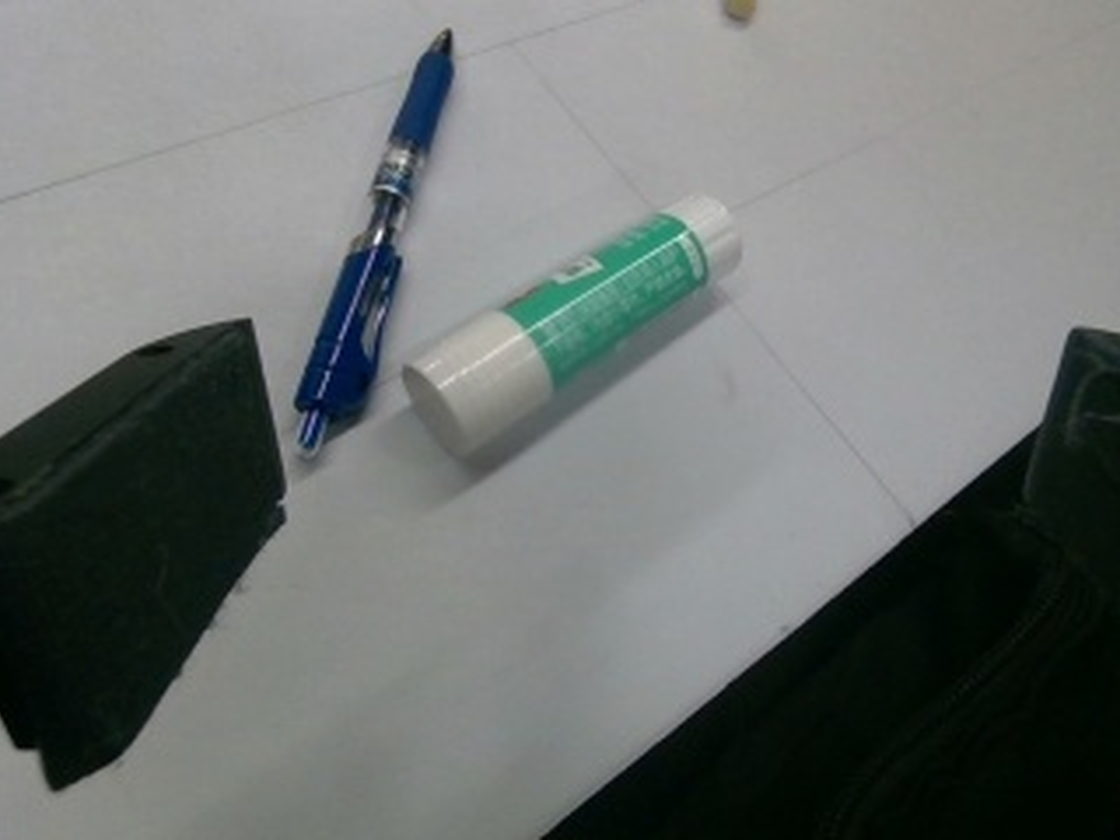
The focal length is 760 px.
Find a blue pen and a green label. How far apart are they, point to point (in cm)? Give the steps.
Blue pen: at (341, 369), depth ≈ 17.9 cm
Green label: at (603, 295), depth ≈ 18.5 cm
Difference across the image ≈ 6.5 cm
Depth difference = 18.5 − 17.9 = 0.6 cm
Distance = √(difference across the image² + depth difference²) = √(6.5² + 0.6²) = 6.5 cm
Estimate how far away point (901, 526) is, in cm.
20.2
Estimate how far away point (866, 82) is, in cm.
28.1
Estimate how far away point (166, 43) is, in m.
0.224
